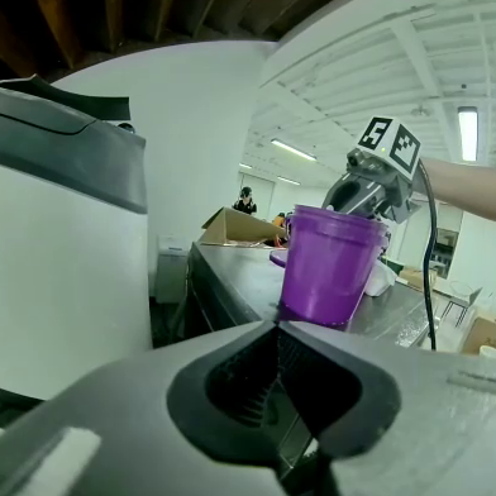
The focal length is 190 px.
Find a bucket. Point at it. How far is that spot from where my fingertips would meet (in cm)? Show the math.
Where the fingertips would meet: pixel (285, 314), depth ≈ 11.0 cm
Bucket: pixel (334, 251), depth ≈ 24.6 cm
Ahead = object depth − fingertip depth = 24.6 − 11.0 = 13.6 cm
Right of the fingertips ≈ 7.4 cm
Down from the fingertips ≈ -2.1 cm
Straight-line distance = √(ahead² + right² + down²) = √(13.6² + 7.4² + (-2.1)²) = 15.6 cm
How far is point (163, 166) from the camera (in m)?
1.186
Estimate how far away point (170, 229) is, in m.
1.320
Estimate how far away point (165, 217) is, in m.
1.275
